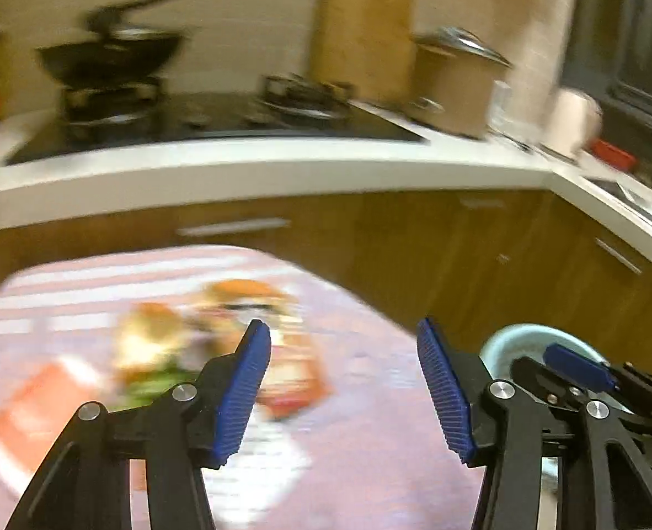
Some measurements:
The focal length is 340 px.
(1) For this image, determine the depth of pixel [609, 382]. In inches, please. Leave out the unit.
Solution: 5.8
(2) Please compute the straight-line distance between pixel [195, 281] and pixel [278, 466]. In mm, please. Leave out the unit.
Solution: 212
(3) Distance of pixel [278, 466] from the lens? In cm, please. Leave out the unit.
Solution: 21.6
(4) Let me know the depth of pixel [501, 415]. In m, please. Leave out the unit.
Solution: 0.068
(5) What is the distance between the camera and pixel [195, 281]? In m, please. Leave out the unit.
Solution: 0.348
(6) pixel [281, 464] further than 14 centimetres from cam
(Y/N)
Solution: Y.
